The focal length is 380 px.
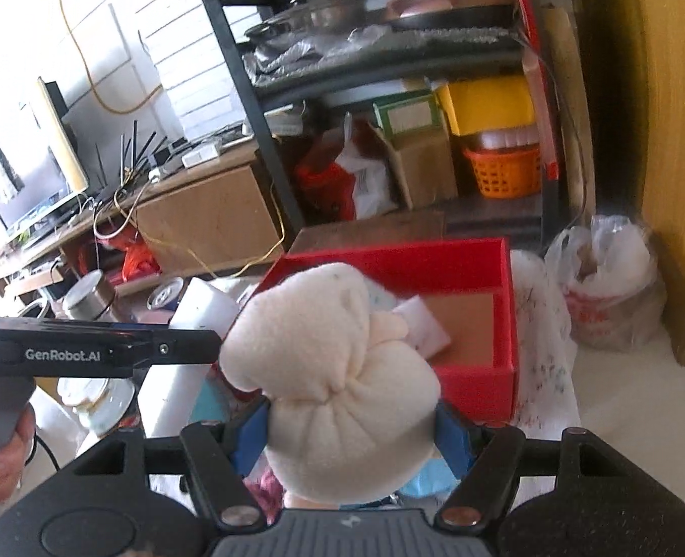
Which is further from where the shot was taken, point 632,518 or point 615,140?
point 615,140

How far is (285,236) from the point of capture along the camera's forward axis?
2.915ft

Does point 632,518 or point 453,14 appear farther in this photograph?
point 453,14

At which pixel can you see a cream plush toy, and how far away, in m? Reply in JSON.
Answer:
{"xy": [337, 371], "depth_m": 0.113}

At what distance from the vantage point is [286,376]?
114 millimetres

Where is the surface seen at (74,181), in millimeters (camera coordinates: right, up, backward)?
(-978, 382, -1092)

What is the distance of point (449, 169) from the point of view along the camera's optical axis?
824 millimetres

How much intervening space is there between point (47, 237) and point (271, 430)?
1517 mm

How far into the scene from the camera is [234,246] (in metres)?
0.924

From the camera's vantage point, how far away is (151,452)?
0.074m

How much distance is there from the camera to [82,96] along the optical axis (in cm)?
103.9

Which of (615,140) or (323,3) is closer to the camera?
(323,3)

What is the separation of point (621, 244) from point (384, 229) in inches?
16.51

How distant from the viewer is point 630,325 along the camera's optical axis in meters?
0.542

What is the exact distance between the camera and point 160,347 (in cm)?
16.1

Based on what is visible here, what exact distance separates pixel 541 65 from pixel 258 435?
68.4cm

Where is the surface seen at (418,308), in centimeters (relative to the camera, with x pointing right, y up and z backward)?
(7.5, -2.9, -36.9)

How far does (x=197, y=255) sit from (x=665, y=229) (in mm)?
1120
